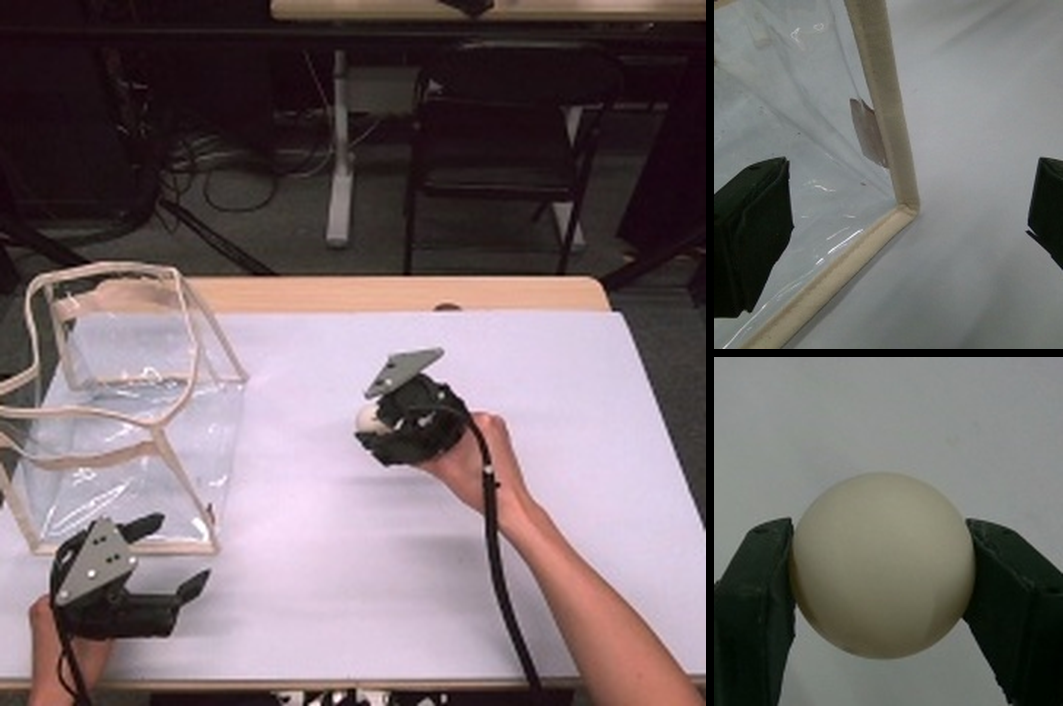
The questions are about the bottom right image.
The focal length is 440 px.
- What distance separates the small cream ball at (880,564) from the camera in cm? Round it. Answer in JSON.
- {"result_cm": 8}
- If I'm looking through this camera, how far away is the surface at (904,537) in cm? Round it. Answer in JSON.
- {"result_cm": 8}
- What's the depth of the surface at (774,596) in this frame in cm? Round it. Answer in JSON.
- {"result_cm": 7}
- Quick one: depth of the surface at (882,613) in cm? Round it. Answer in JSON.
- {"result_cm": 8}
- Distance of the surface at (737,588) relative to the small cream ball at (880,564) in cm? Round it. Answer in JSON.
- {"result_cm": 3}
